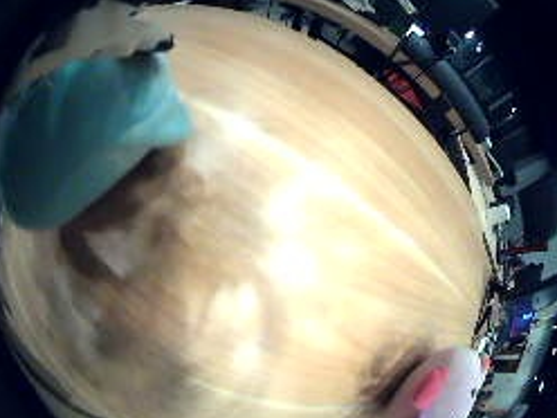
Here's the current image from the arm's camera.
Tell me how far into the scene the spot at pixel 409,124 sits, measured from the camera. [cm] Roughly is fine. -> 22cm
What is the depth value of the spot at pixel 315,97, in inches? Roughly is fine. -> 6in
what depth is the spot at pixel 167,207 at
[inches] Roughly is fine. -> 4in
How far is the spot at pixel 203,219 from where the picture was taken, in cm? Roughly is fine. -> 9cm
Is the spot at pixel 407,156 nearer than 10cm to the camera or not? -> Nope
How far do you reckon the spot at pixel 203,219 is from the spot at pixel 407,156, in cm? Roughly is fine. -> 24cm
